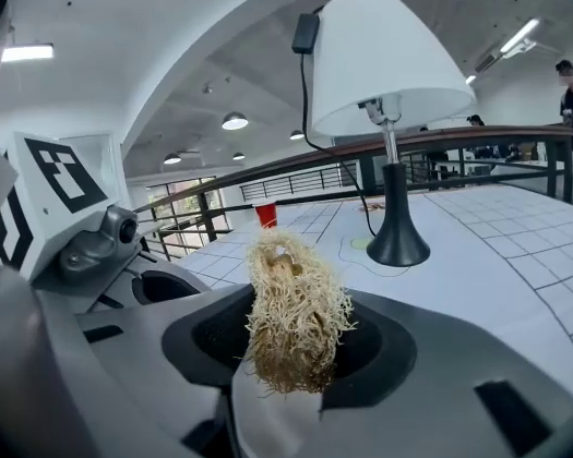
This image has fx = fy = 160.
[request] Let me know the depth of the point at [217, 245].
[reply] 0.44 meters.
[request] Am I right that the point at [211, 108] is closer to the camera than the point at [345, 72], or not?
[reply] No.
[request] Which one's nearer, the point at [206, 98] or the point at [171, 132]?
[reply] The point at [206, 98].
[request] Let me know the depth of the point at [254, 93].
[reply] 3.66 meters.
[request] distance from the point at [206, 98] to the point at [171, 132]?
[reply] 1.99 meters.
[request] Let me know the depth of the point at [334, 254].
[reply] 0.27 meters.
